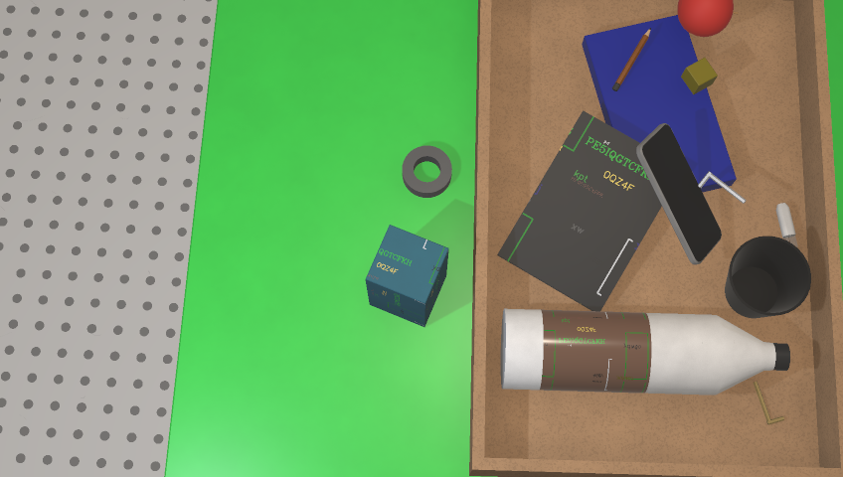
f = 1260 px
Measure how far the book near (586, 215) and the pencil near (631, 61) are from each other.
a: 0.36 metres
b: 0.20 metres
b
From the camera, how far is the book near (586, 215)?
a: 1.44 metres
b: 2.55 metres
a
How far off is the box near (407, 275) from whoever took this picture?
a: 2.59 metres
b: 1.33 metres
b
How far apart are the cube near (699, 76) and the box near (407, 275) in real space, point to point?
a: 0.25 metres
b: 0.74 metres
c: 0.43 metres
c
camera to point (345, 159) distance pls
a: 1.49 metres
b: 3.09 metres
a
